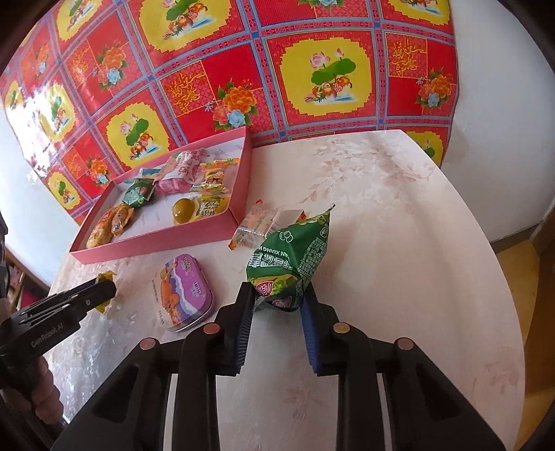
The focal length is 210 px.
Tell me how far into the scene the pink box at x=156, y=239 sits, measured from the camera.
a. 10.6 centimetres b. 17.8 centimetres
b
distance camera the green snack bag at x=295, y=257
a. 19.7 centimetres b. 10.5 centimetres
b
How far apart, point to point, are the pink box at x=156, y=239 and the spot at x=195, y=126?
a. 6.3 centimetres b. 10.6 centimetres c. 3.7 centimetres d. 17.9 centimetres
d
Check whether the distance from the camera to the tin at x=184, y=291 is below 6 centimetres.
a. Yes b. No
b
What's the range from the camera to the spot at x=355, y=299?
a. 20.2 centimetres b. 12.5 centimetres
b
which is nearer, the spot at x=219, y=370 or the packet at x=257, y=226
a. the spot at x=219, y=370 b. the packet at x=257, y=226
a
